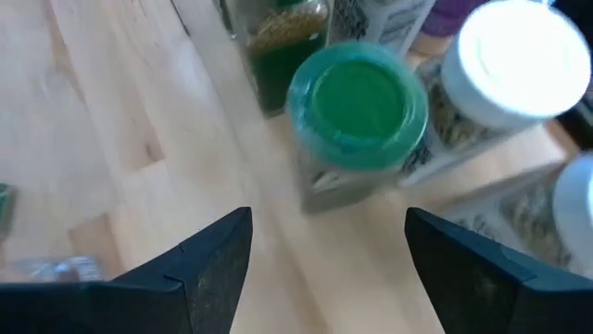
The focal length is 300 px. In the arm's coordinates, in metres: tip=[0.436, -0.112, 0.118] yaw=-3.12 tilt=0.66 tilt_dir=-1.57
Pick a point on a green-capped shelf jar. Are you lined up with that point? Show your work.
Green-capped shelf jar: pixel (357, 97)
Where the gripper would land if it went straight down: (317, 236)
Gap right in the image ≈ 0.007 m
Gap up in the image ≈ 0.035 m
Image right, in the arm's axes = (cos(yaw), sin(yaw)) = (cos(-3.12), sin(-3.12)) = (-1.000, -0.022)
Image up, in the arm's axes = (-sin(yaw), cos(yaw)) = (0.022, -1.000)
Move = gap right × image right + gap up × image up = 0.007 × (-1.000, -0.022) + 0.035 × (0.022, -1.000) = (-0.006, -0.035) m
Goal = tip + move = (0.436, -0.112) + (-0.006, -0.035) = (0.430, -0.147) m
Length of the move = √((-0.006)² + (-0.035)²) = 0.036 m
Lined up (within 0.02 m)? 0.036 ≥ 0.02, so no
